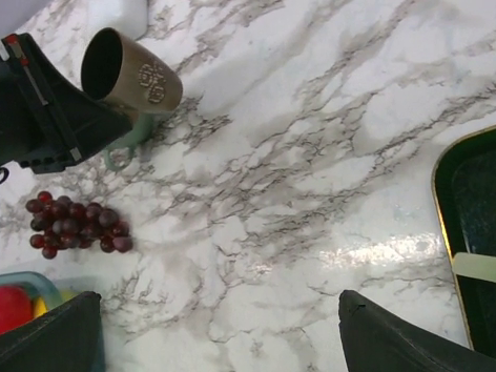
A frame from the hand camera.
Query: Which side edge of the frame is the brown mug closest to: left or right?
Result: left
Query: Would shifting the gripper to the right, as the camera sees it, shrink its sideways misalignment with the brown mug?
Result: no
